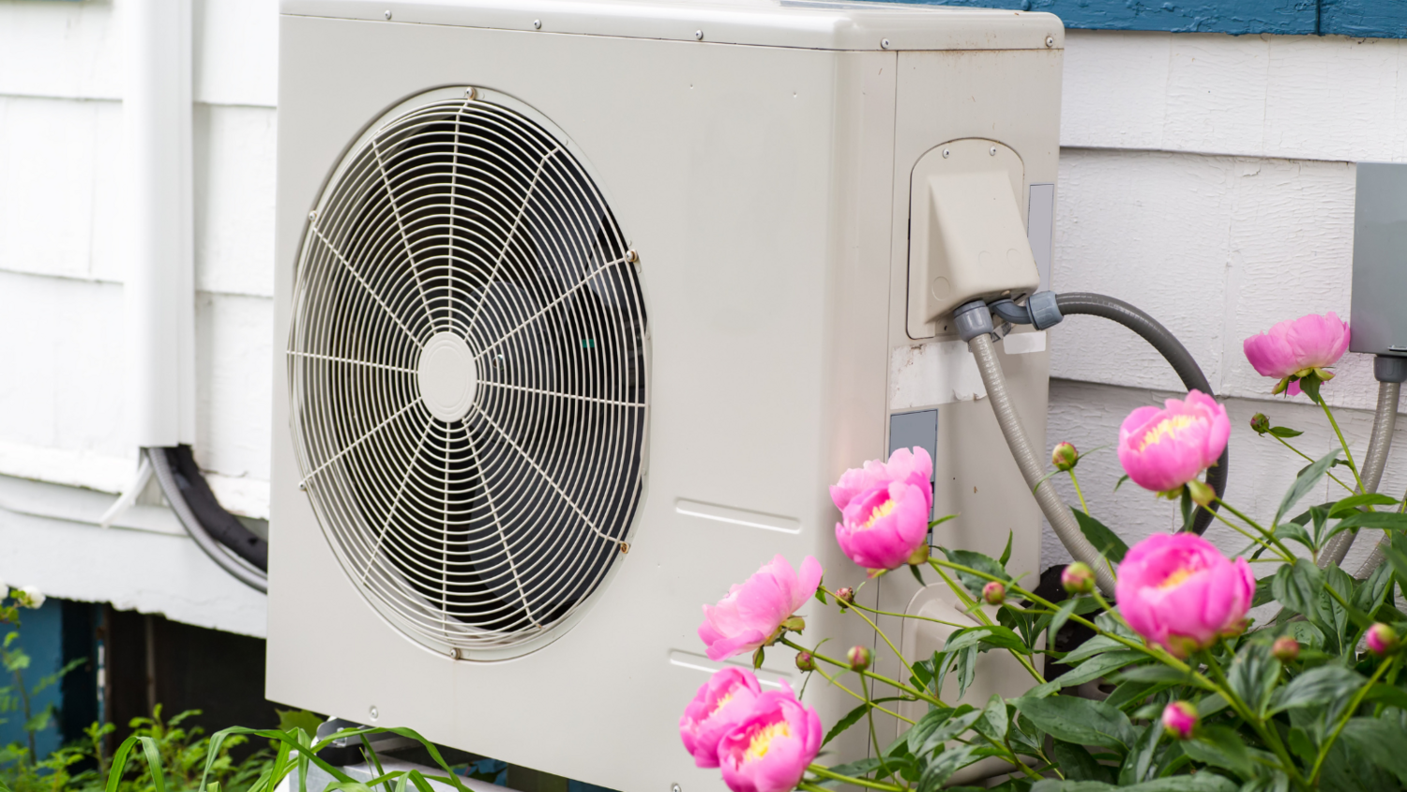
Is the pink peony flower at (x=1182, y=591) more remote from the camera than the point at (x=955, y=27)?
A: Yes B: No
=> B
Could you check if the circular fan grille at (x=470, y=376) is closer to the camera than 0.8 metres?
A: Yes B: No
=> B
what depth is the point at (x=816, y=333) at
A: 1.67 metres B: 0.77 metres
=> A
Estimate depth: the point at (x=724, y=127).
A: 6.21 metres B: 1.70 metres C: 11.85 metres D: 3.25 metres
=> B
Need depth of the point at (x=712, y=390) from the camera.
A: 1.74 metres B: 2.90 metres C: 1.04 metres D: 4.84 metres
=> A
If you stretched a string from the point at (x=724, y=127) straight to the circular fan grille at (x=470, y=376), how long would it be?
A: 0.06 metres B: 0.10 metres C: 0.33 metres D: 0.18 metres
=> C
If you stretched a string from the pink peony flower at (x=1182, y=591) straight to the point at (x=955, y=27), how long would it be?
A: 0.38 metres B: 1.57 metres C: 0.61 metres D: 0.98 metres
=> C
